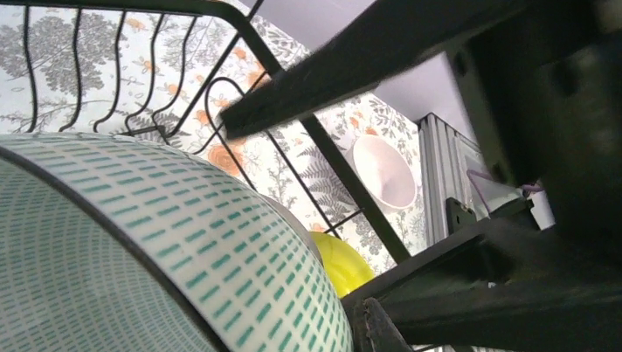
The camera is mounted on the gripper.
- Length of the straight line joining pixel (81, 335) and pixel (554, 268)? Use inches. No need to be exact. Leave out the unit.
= 5
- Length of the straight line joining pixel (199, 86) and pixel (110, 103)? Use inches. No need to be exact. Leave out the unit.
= 4
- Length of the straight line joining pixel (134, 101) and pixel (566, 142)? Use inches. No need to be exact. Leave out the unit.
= 15
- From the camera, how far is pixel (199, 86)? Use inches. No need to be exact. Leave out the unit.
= 18
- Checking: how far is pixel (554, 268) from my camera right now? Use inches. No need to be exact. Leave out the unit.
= 4
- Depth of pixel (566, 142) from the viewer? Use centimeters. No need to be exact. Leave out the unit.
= 9
